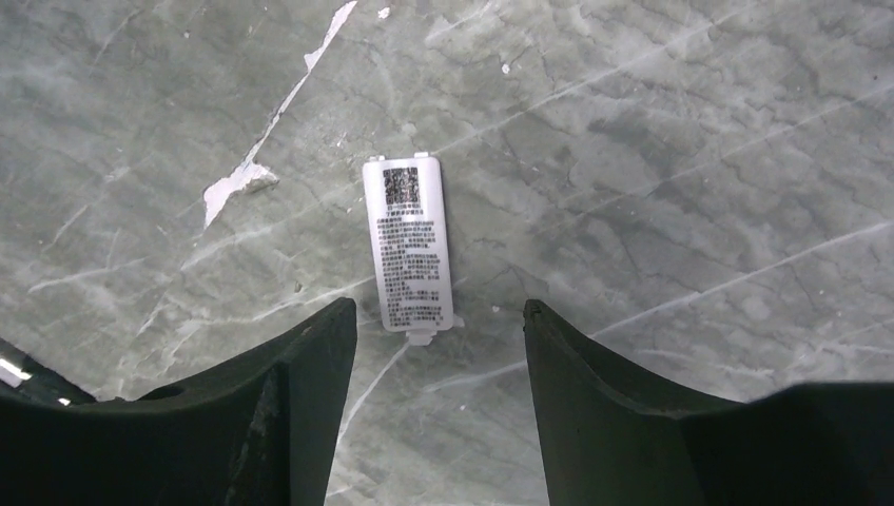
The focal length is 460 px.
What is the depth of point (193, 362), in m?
0.18
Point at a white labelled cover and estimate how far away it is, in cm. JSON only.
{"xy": [409, 248], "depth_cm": 14.8}
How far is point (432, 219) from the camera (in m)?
0.14
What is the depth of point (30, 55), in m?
0.14
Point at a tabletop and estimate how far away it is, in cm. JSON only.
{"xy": [685, 159], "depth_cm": 13.2}
